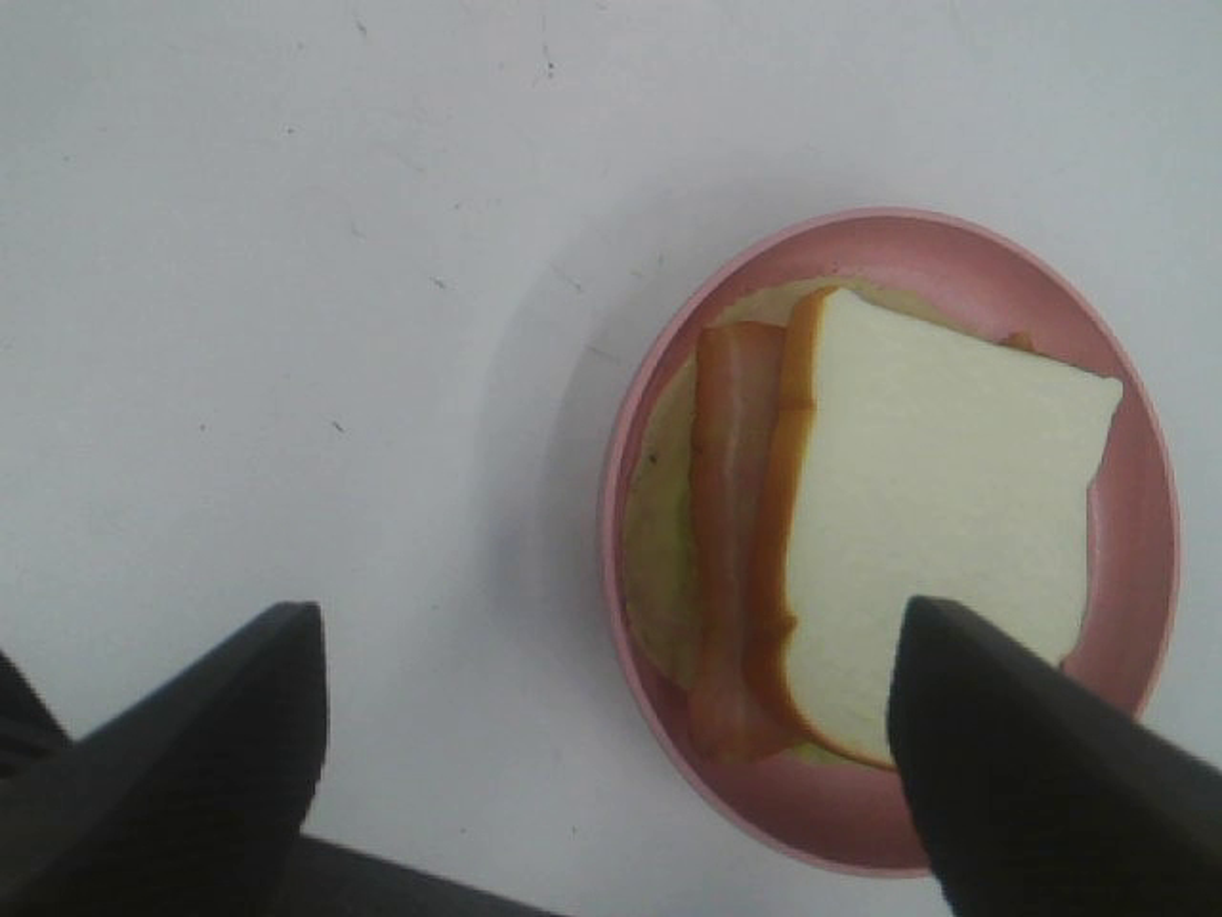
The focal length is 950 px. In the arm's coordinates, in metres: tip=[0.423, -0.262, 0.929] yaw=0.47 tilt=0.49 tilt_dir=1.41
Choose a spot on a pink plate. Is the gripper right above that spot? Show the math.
Pink plate: at (837, 816)
Where the gripper would land: (419, 538)
Error right in the image: about 0.131 m
Error up in the image: about -0.090 m
Image right, in the arm's axes = (cos(yaw), sin(yaw)) = (cos(0.47), sin(0.47)) = (0.892, 0.453)
Image up, in the arm's axes = (-sin(yaw), cos(yaw)) = (-0.453, 0.892)
Move = error right * image right + error up * image up = 0.131 * (0.892, 0.453) + (-0.090) * (-0.453, 0.892) = (0.158, -0.021) m
Goal = tip + move = (0.423, -0.262) + (0.158, -0.021) = (0.581, -0.283) m
Distance to move = sqrt(0.158^2 + (-0.021)^2) = 0.159 m
Lined up (within 0.02 m)? 0.159 >= 0.02, so no
